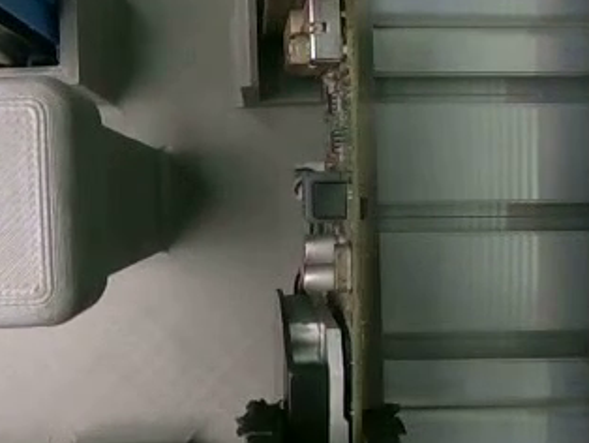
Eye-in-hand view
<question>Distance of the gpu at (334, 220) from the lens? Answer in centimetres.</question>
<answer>15.9 cm</answer>
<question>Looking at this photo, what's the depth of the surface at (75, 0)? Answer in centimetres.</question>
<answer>18.1 cm</answer>
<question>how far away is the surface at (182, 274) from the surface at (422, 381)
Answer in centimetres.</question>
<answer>8.2 cm</answer>
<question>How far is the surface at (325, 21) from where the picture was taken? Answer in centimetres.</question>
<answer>14.7 cm</answer>
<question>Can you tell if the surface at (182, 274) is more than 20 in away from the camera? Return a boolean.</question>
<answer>false</answer>
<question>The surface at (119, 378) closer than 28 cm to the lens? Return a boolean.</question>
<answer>true</answer>
